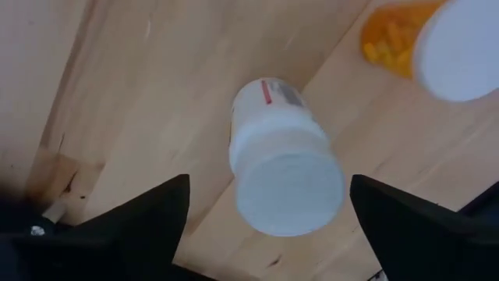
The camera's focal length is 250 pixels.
Lining my fingers up with the white bottle located at (284,162) takes a sideways move of 0.3 cm right.
Relative to the end effector, the orange bottle located at (394,38) falls on the right.
The axial distance from the jaws to the orange bottle located at (394,38) is 3.8 cm.
In the gripper's camera frame, the direction toward the white bottle located at (284,162) is up.
To line the gripper up with the orange bottle located at (394,38) in its own frame, it must move 6.2 cm up.
